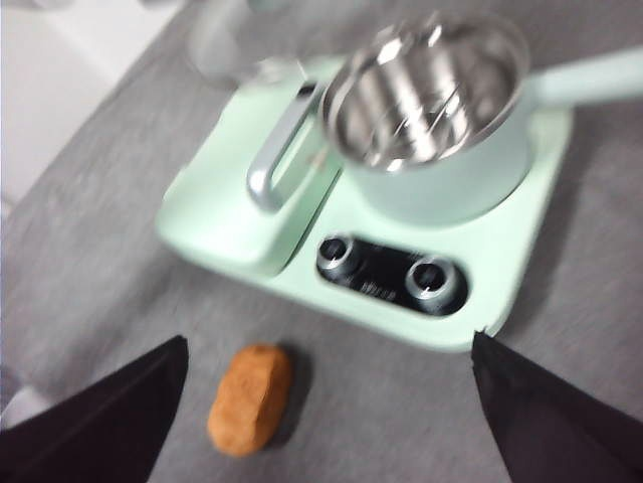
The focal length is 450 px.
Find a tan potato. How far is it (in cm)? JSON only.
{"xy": [248, 407], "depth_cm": 37.0}
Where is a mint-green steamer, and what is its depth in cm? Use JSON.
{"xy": [211, 220], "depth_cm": 43.3}
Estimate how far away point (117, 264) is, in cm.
60.0
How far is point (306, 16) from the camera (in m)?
0.753
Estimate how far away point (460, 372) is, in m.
0.358
